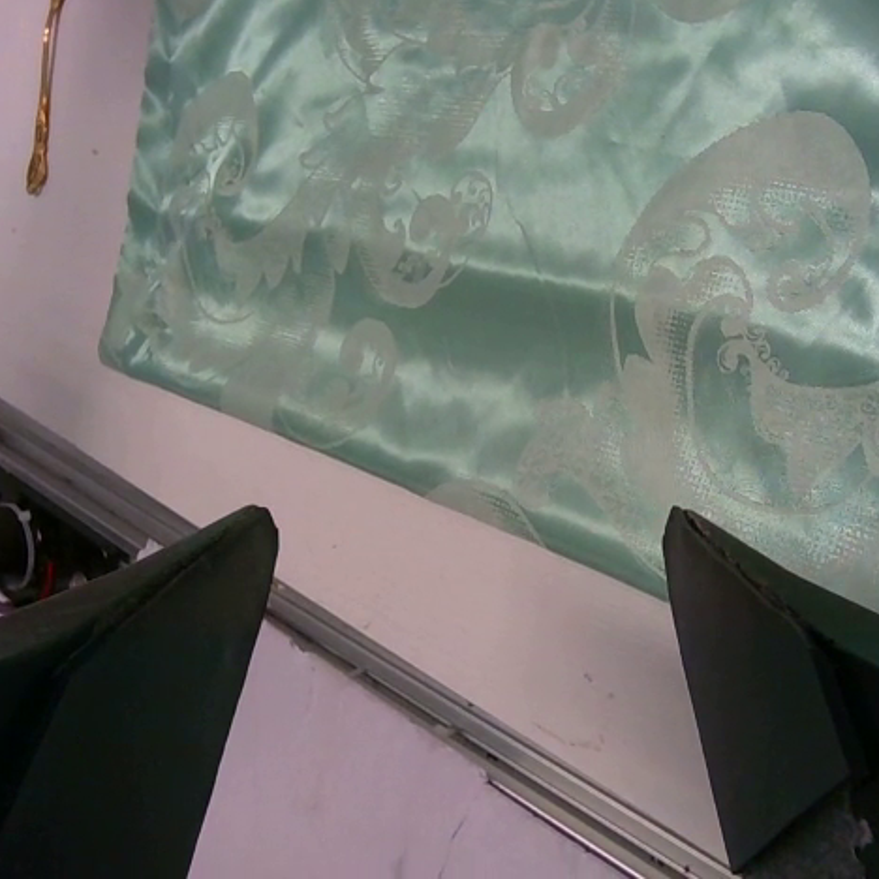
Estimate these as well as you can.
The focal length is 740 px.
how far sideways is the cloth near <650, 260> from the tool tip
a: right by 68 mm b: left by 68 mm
a
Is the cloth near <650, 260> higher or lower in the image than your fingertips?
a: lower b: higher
b
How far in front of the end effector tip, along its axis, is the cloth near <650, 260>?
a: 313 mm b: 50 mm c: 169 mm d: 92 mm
c
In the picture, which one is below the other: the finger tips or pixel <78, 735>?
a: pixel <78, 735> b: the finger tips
a
